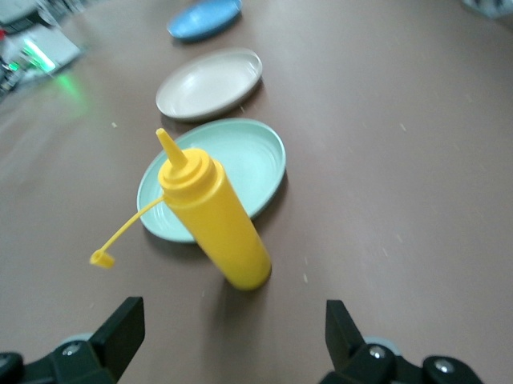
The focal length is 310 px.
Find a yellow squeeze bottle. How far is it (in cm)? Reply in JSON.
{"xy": [200, 195], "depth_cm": 20.1}
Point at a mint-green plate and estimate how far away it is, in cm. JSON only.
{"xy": [250, 150], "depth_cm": 42.1}
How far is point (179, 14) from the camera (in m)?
0.936
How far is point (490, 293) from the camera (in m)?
0.239
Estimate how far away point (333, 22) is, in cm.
60.7
